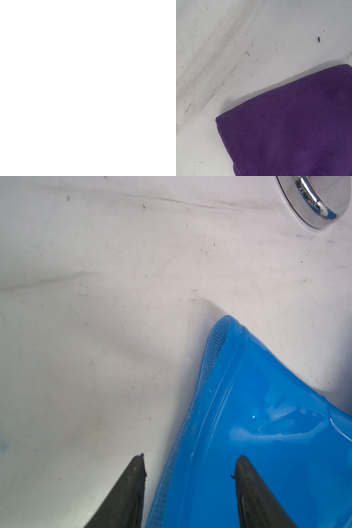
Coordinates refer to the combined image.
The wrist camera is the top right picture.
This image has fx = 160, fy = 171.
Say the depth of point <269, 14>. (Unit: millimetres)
About 206 millimetres.
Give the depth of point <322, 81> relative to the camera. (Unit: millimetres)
About 189 millimetres.
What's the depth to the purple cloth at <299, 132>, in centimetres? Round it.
About 17 centimetres.
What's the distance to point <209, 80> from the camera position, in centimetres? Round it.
About 20 centimetres.
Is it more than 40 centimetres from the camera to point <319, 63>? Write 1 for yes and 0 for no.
0
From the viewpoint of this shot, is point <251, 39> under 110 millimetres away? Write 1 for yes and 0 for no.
0
